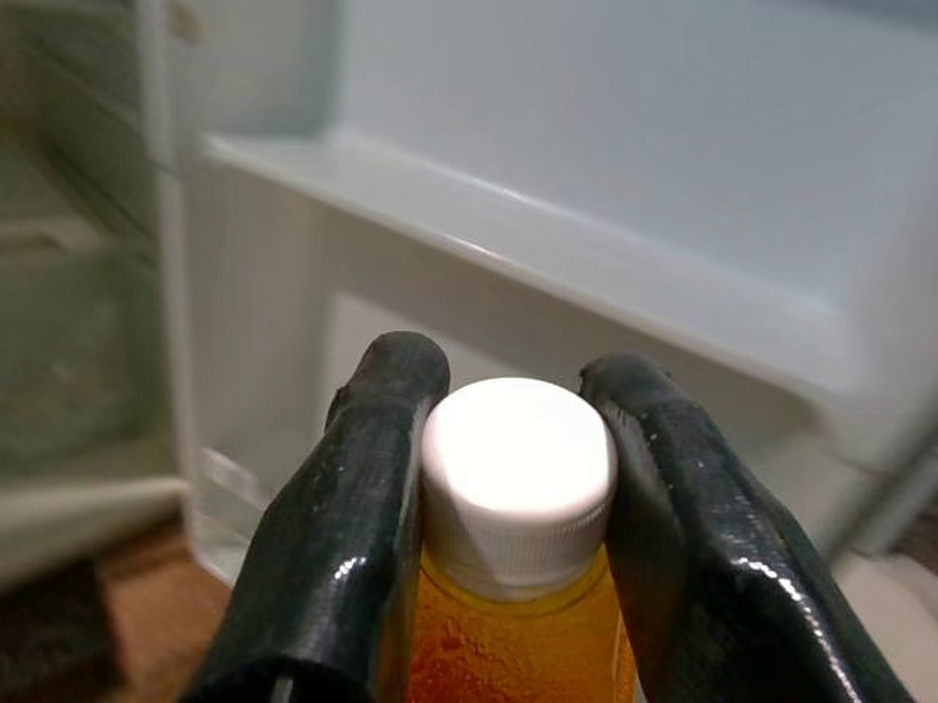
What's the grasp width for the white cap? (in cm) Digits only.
2.4
